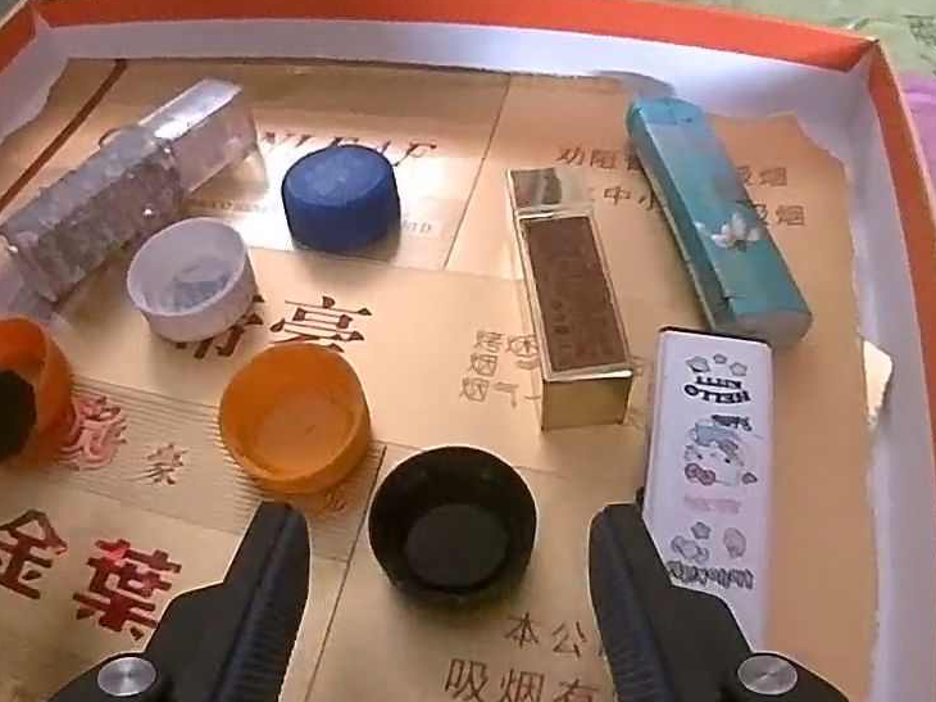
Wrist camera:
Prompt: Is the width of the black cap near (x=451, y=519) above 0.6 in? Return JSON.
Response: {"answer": true}

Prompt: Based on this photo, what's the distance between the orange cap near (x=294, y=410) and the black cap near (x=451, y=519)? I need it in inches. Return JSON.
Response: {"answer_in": 1.6}

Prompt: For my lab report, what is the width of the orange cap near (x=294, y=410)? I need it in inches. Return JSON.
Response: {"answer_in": 1.2}

